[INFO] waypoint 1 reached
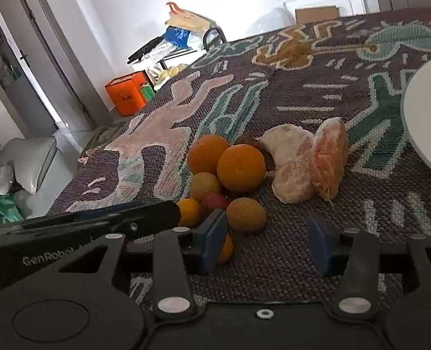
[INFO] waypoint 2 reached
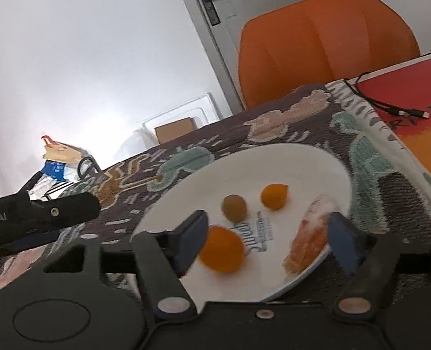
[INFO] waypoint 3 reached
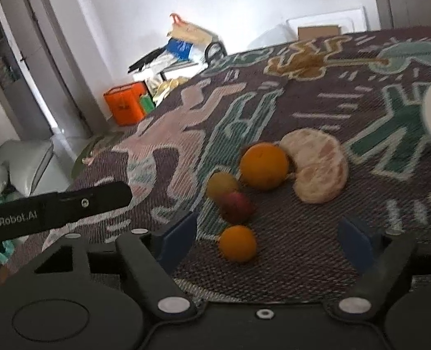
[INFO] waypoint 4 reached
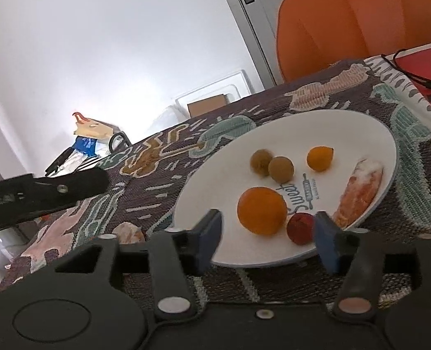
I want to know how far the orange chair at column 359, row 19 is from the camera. 67.5cm
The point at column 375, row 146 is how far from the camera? 23.8cm
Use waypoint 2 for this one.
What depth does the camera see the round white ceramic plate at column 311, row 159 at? 28.0cm
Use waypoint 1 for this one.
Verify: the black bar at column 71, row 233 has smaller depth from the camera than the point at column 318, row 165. Yes
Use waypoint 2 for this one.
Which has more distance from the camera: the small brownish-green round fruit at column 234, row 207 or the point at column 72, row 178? The point at column 72, row 178
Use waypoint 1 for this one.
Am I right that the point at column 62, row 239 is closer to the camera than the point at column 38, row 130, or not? Yes
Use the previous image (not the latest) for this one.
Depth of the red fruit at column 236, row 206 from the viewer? 22.2cm
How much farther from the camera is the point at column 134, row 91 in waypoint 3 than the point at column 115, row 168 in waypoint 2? 174.1cm
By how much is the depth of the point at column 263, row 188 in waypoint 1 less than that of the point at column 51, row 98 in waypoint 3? 253.5cm
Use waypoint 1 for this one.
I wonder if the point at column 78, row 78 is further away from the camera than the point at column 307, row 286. Yes
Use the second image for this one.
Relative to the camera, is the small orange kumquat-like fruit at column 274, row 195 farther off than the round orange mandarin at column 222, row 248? Yes
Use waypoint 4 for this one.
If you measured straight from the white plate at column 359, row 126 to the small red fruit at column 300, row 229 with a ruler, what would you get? 12.4cm
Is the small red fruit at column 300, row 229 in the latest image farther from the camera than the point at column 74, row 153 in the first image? No
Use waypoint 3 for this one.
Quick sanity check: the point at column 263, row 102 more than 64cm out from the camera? No
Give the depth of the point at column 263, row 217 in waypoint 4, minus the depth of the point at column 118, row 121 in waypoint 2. -166.3cm
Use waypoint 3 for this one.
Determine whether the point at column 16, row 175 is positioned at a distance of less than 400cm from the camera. Yes
